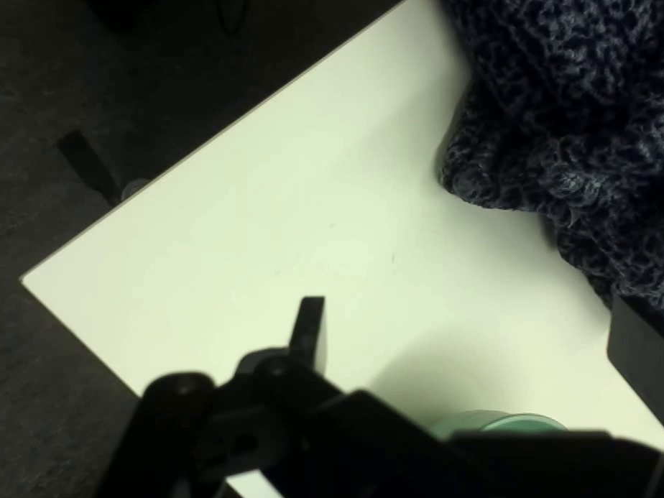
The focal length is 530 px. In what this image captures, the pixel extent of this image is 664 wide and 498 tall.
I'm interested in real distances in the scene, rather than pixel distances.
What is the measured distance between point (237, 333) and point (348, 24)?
101.0 cm

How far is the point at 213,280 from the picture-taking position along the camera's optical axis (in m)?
0.374

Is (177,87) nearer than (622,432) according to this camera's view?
No

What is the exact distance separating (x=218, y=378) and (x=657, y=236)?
0.313 metres

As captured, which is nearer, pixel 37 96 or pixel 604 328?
pixel 604 328

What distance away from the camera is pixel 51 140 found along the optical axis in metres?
1.043

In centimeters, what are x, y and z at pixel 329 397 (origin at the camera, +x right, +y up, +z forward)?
(0.0, -2.8, 10.0)

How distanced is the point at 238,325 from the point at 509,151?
25.0cm

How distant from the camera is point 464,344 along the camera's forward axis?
0.459 metres

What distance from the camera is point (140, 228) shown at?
35.3 centimetres

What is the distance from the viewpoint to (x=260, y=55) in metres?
1.150

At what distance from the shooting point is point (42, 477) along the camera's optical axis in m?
1.117

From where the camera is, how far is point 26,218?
1.048 metres

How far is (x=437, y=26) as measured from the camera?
0.407 m

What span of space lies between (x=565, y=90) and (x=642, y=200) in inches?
3.58

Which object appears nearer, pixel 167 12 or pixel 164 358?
pixel 164 358

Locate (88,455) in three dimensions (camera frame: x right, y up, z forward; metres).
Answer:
(-0.507, -0.433, 1.139)

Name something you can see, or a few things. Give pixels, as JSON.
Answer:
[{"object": "blanket", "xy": [621, 118]}]
